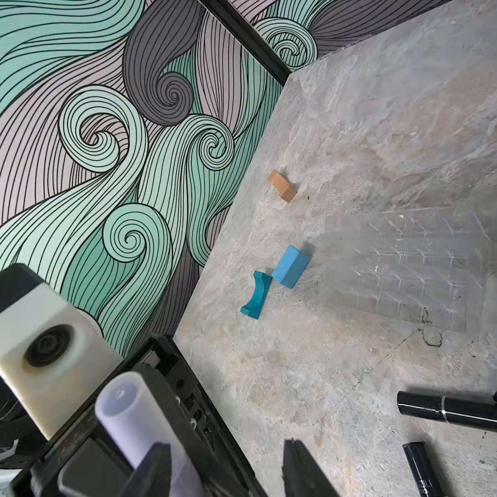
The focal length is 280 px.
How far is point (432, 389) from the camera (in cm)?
26.4
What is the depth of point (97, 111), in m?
0.559
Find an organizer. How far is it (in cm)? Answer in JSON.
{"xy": [407, 267], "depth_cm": 31.1}
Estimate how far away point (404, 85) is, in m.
0.378
